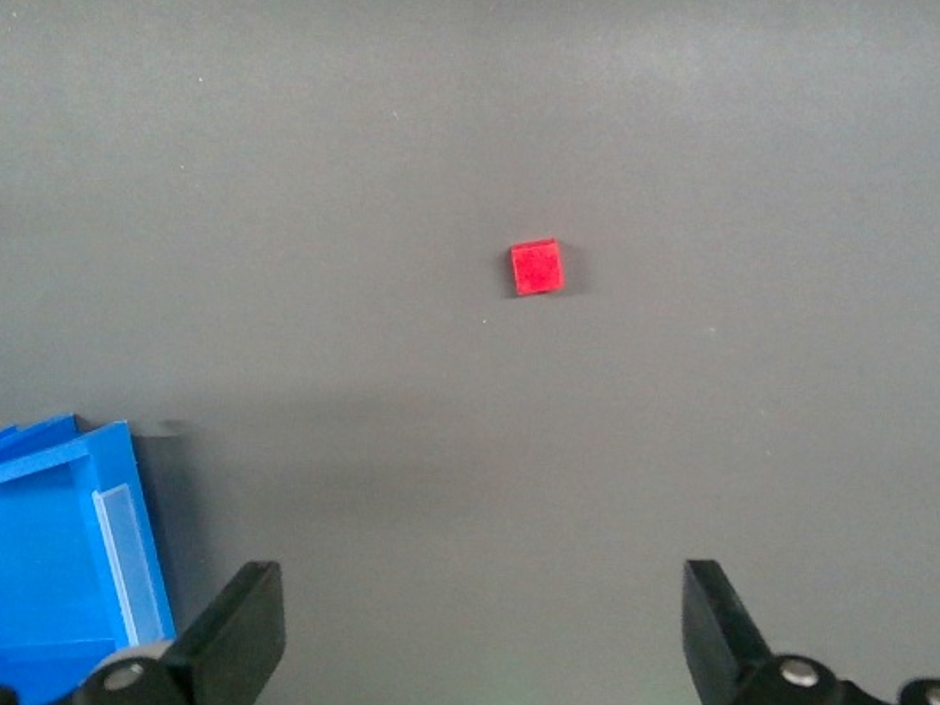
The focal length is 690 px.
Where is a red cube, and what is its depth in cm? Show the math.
Location: (538, 272)
Endpoints: (533, 241), (542, 292)
Apparent size = √((542 − 533)² + (292 − 241)²) = 52 px
Physical size ≈ 4.0 cm
Depth = focal length × physical size ÷ apparent size = 690 × 4.0 ÷ 52 = 53.1 cm
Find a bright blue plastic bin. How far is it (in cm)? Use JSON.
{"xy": [53, 571], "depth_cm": 61.7}
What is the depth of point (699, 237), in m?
0.554
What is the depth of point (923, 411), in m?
0.584
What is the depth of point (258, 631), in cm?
13.8
